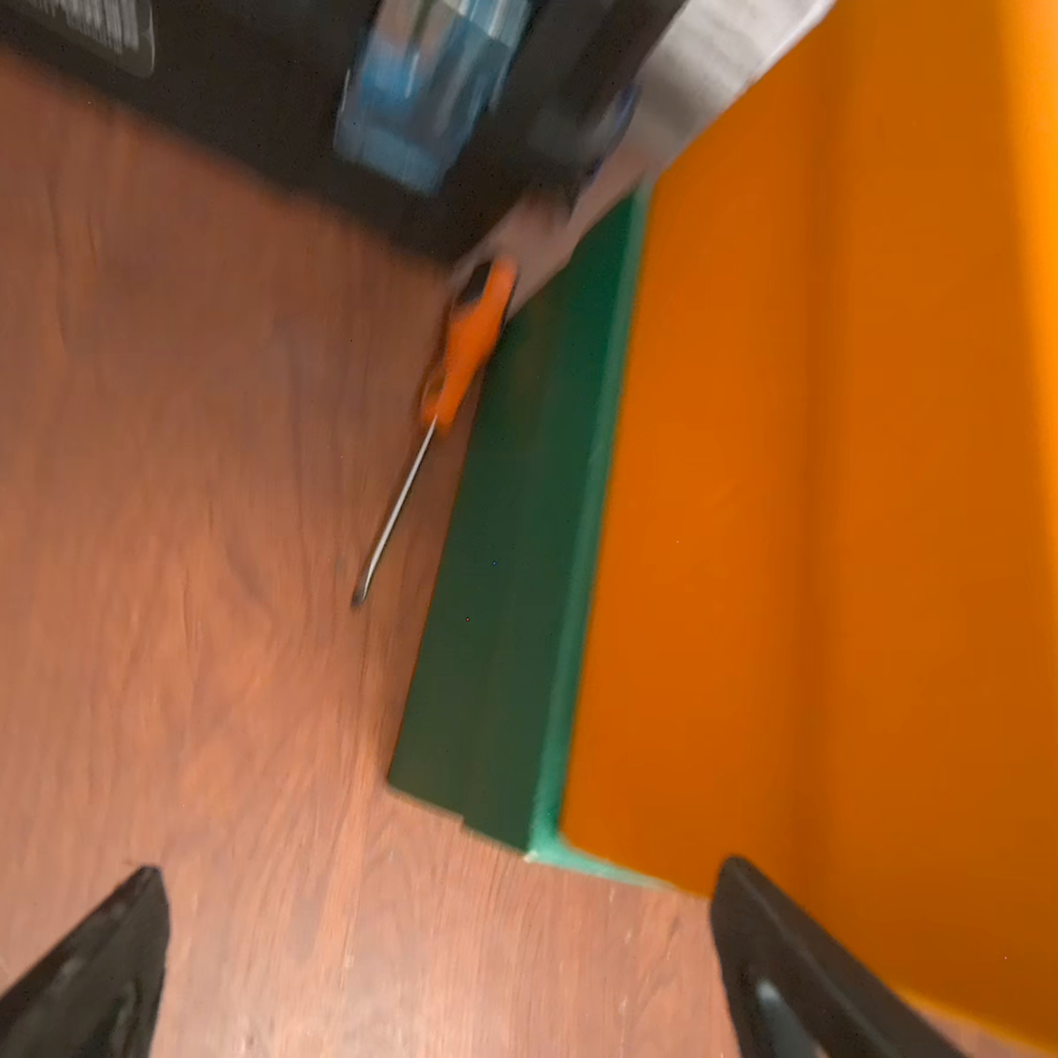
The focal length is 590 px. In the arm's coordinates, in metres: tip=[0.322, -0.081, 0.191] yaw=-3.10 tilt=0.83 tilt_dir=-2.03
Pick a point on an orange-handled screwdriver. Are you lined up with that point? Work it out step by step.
Orange-handled screwdriver: pixel (486, 295)
Going straight down, the gripper lands at: (248, 760)
Gap right in the image ≈ 0.104 m
Gap up in the image ≈ 0.226 m
Image right, in the arm's axes = (cos(yaw), sin(yaw)) = (cos(-3.10), sin(-3.10)) = (-0.999, -0.042)
Image up, in the arm's axes = (-sin(yaw), cos(yaw)) = (0.042, -0.999)
Move = gap right × image right + gap up × image up = 0.104 × (-0.999, -0.042) + 0.226 × (0.042, -0.999) = (-0.094, -0.230) m
Goal = tip + move = (0.322, -0.081) + (-0.094, -0.230) = (0.228, -0.311) m
Length of the move = √((-0.094)² + (-0.230)²) = 0.248 m
Lined up (within 0.02 m)? 0.248 ≥ 0.02, so no
